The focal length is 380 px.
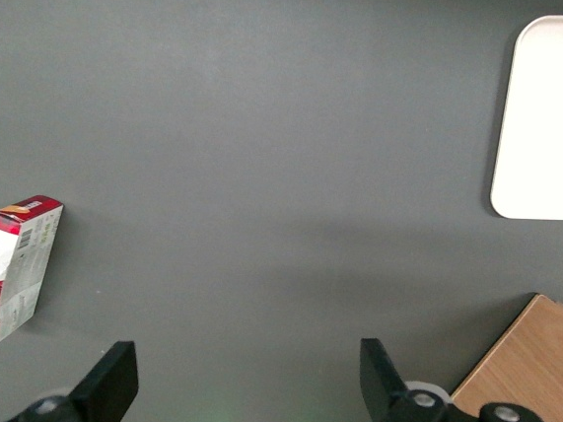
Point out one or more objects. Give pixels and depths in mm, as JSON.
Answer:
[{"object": "red cookie box", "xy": [13, 270], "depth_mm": 524}]

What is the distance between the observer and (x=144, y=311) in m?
0.623

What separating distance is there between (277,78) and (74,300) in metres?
0.483

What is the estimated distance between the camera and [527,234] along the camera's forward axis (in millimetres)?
574

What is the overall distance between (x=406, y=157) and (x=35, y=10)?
1.828 feet

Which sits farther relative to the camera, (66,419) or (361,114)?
(361,114)

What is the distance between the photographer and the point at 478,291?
596 millimetres

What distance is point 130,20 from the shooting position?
0.524 meters

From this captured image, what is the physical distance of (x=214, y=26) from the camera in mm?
523

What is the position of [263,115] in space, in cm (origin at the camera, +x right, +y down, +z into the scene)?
(-2.5, -13.5, 54.7)

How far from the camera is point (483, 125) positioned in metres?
0.541

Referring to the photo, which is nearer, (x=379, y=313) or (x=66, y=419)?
(x=66, y=419)

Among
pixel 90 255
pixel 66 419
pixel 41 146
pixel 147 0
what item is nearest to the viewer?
pixel 66 419

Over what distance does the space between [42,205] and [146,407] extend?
392mm

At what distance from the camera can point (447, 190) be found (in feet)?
1.849

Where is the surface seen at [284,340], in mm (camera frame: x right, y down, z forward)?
(5, 215, 627)

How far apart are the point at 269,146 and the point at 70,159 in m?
0.301

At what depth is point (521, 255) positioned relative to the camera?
0.582 metres
